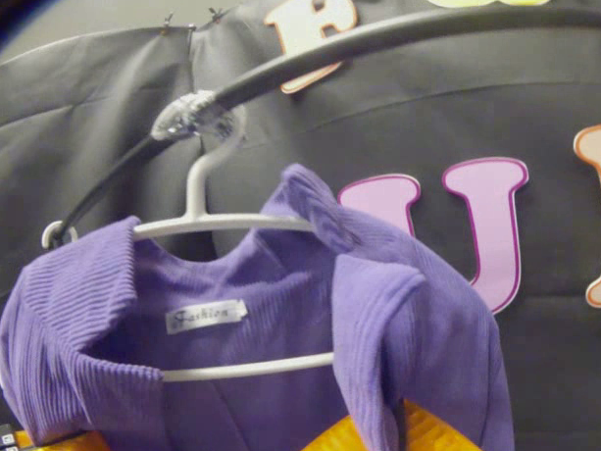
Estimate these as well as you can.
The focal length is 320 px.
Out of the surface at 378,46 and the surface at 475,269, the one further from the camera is the surface at 475,269.
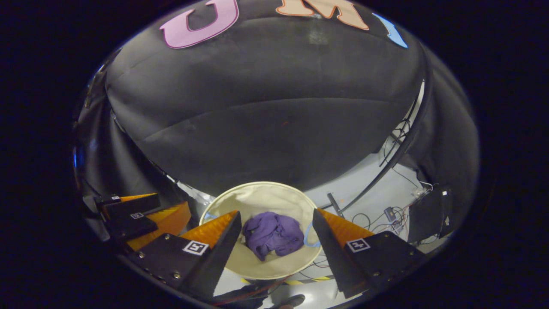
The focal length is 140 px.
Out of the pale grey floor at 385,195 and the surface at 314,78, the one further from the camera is the pale grey floor at 385,195.
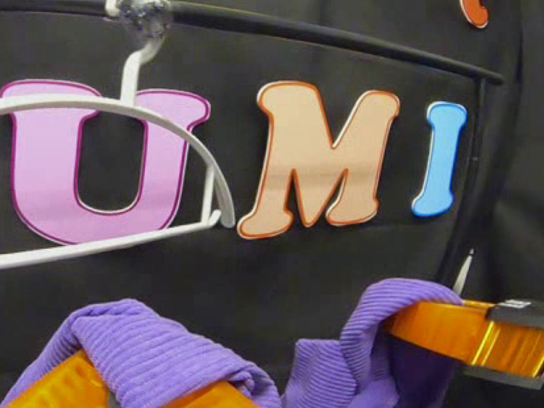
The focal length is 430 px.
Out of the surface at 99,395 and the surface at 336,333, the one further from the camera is the surface at 336,333.
